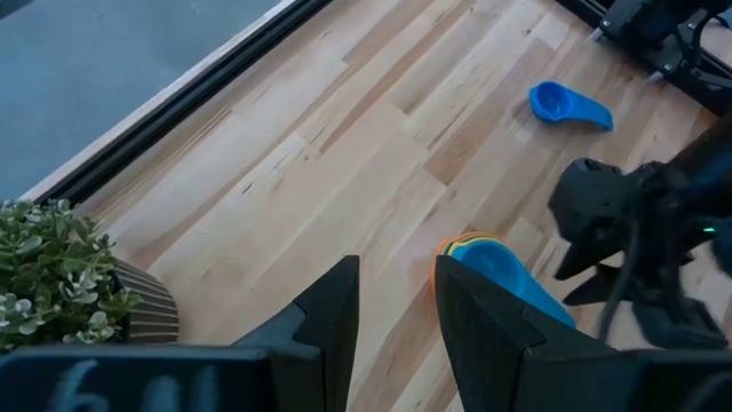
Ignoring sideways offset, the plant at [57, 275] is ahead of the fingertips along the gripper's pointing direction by 2.5 inches.
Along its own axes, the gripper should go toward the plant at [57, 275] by 6.5 inches to the left and 1.5 inches down.
